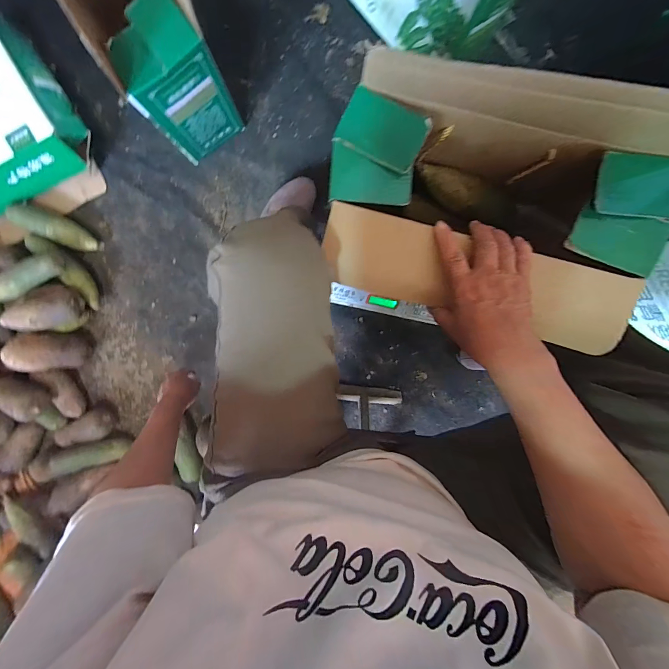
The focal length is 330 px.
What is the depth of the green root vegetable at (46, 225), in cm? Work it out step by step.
Edge pixels: (6, 209), (99, 243)
Actual span ≈ 22.6 cm
Span in pixels = sqrt((99 - 6)^2 + (243 - 209)^2) = 99 px
Depth = focal length * actual span / span in pixels = 330 * 22.6 / 99 = 75.3 cm
